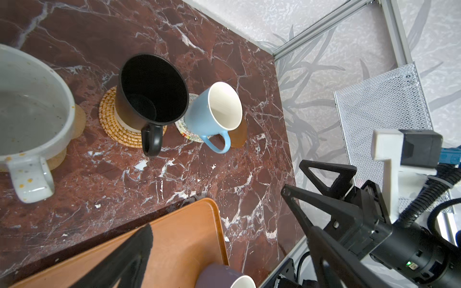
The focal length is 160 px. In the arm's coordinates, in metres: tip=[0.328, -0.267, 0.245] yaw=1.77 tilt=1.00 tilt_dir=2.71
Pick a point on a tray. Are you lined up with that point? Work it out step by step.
Tray: pixel (189, 246)
Where the gripper would land if lowered vertically: (127, 209)
Error right in the picture ~ 0.116 m
Error up in the picture ~ -0.068 m
Picture right, in the arm's axes = (cos(yaw), sin(yaw)) = (cos(1.77), sin(1.77)) = (-0.198, 0.980)
Picture up, in the arm's axes = (-sin(yaw), cos(yaw)) = (-0.980, -0.198)
Move = error right * picture right + error up * picture up = 0.116 * (-0.198, 0.980) + (-0.068) * (-0.980, -0.198) = (0.044, 0.127) m
New position = tip + move = (0.328, -0.267) + (0.044, 0.127) = (0.372, -0.140) m
Length of the move = sqrt(0.044**2 + 0.127**2) = 0.134 m
Lined up (within 0.02 m)? 0.134 >= 0.02, so no
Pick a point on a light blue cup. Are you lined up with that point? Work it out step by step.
Light blue cup: pixel (220, 103)
Where the gripper would land if lowered vertically: (127, 209)
Error right in the picture ~ 0.126 m
Error up in the picture ~ 0.194 m
Picture right, in the arm's axes = (cos(yaw), sin(yaw)) = (cos(1.77), sin(1.77)) = (-0.198, 0.980)
Picture up, in the arm's axes = (-sin(yaw), cos(yaw)) = (-0.980, -0.198)
Move = error right * picture right + error up * picture up = 0.126 * (-0.198, 0.980) + 0.194 * (-0.980, -0.198) = (-0.215, 0.085) m
New position = tip + move = (0.328, -0.267) + (-0.215, 0.085) = (0.113, -0.182) m
Length of the move = sqrt((-0.215)**2 + 0.085**2) = 0.231 m
Lined up (within 0.02 m)? 0.231 >= 0.02, so no
